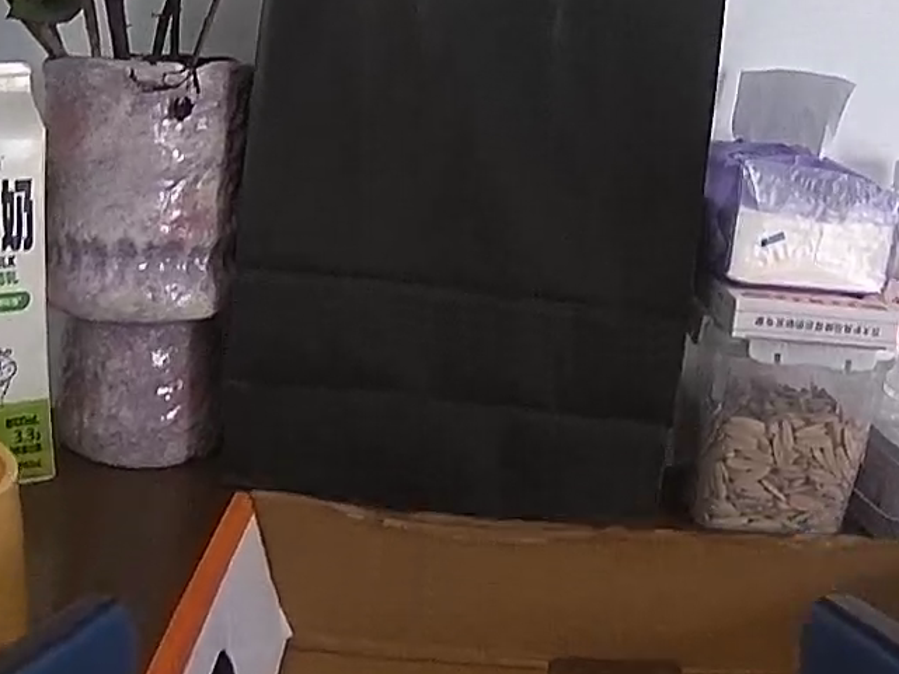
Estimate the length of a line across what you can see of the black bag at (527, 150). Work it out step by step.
True span ≈ 24.6 cm
Edge pixels: (249, 120), (702, 169)
Apparent span = √((702 − 249)² + (169 − 120)²) = 456 px
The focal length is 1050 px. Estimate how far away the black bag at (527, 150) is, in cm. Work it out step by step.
Distance from the camera = focal length × true span / apparent span = 1050 × 24.6 / 456 = 56.6 cm
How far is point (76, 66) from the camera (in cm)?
53.0
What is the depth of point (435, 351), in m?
0.580
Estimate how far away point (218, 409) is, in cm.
62.6
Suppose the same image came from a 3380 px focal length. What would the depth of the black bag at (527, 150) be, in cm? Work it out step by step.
Distance from the camera = focal length × true span / apparent span = 3380 × 24.6 / 456 = 182.3 cm
